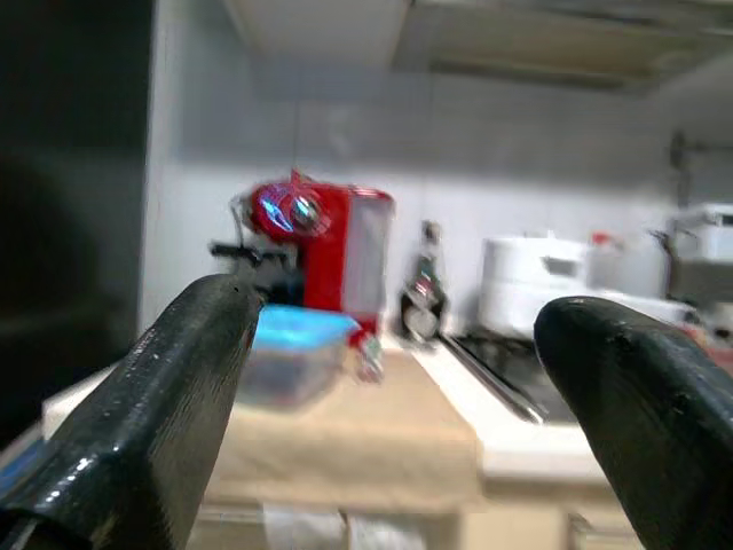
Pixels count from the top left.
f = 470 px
- Find the distance between the red coffee machine at <315, 245> and the camera. No need to be exact.
- 756 mm
- Quick one: depth of point <383, 87>? No need to be exact.
- 966 mm
- From the camera's viewpoint, is point <270, 246> closer in than point <640, 172>?
- Yes
- Find the depth of point <306, 425>. No need to be exact.
- 422 mm
- Is point <373, 138> at less than 460 mm from the camera?
- No
- How far is point <414, 315> from where the picture was taken? No need to be exact.
- 857 mm
- How far away does point <592, 73> sit from the point where this was shot? No need to be exact.
- 911 mm
